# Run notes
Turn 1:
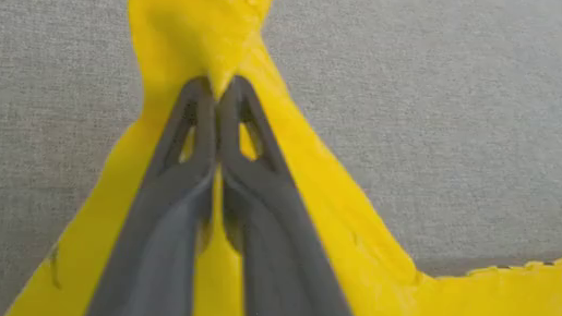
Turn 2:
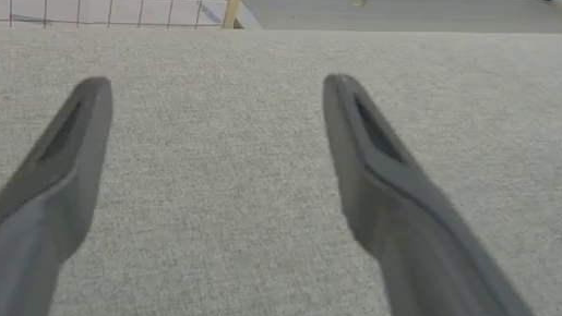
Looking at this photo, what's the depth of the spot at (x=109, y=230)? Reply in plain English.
It's 178 mm away.
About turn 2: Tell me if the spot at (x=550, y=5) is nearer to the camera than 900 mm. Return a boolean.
False
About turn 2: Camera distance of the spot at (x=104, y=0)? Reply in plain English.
The camera is 782 mm from the spot at (x=104, y=0).
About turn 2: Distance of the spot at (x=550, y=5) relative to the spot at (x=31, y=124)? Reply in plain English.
Looks like 1642 mm.
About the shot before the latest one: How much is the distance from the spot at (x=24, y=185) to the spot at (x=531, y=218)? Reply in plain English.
I get 274 mm.
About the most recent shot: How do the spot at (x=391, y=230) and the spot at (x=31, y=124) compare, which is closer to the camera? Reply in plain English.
The spot at (x=391, y=230) is in front.
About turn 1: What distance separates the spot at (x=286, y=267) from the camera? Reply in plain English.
It's about 72 mm away.
